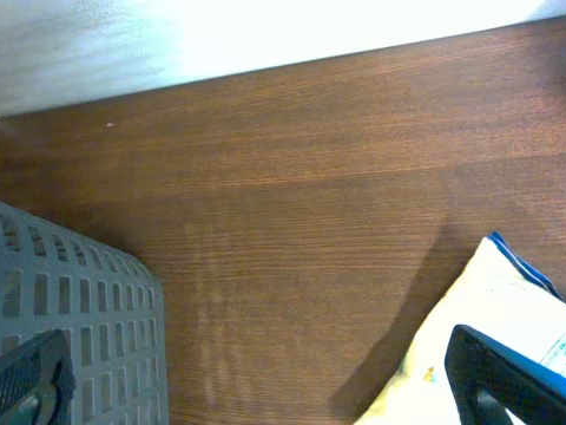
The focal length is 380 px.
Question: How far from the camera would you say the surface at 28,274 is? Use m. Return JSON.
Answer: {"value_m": 0.239}

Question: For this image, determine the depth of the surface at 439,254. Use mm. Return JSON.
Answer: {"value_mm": 395}

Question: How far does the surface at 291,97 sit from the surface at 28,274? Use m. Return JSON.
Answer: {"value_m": 0.338}

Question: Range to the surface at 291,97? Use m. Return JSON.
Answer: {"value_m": 0.465}

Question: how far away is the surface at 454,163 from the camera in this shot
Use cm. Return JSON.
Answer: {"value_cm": 41.0}

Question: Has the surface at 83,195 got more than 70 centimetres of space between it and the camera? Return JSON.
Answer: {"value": false}

